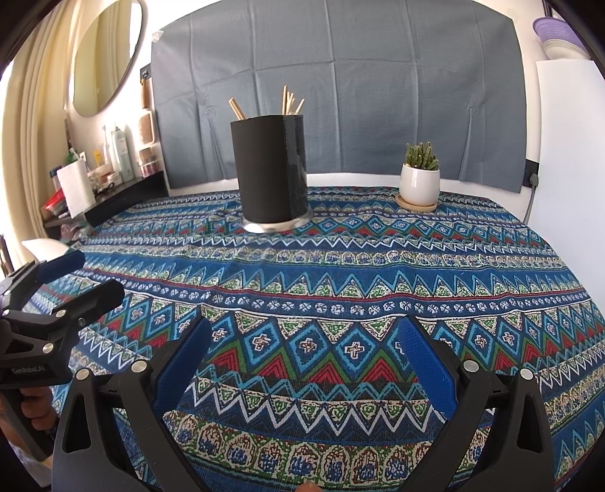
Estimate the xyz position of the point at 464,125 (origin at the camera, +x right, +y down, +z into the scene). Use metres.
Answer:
(0.429, -0.335, 0.431)

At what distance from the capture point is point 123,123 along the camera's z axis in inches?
22.84

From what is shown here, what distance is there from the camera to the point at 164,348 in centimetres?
7.9

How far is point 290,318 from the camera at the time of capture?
190mm

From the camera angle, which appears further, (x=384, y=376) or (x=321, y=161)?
(x=321, y=161)

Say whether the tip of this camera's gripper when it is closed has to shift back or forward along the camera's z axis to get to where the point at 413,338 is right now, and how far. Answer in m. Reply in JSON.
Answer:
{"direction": "back", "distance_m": 0.039}

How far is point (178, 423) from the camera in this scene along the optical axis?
106mm

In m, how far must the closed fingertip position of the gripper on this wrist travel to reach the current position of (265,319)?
0.073

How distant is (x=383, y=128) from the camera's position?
49.5 centimetres

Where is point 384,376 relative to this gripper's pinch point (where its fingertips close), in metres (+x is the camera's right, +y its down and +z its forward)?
(0.055, 0.048, 0.005)

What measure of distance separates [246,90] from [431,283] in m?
0.614

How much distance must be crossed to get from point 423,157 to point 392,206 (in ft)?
0.360

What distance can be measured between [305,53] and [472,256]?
57.6 centimetres

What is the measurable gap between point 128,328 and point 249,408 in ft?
0.512

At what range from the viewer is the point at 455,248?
0.260 m

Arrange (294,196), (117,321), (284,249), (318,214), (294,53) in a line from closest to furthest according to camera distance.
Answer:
(117,321), (284,249), (294,196), (318,214), (294,53)

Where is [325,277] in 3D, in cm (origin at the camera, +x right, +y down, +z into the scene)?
(2.4, 2.5, 23.5)

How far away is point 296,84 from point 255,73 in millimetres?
118

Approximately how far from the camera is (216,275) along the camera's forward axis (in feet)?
0.819

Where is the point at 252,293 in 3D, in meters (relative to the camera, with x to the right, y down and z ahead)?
(-0.048, 0.040, 0.219)

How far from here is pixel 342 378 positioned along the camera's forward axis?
13.8 centimetres

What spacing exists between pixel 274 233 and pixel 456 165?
0.532 m

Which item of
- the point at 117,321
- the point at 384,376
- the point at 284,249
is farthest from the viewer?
the point at 284,249

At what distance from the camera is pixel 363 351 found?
0.155 metres

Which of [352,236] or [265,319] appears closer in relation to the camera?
[265,319]

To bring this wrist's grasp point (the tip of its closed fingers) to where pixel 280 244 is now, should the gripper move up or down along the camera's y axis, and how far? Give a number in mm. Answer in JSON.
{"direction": "up", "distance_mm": 46}

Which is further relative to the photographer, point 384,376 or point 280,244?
point 280,244
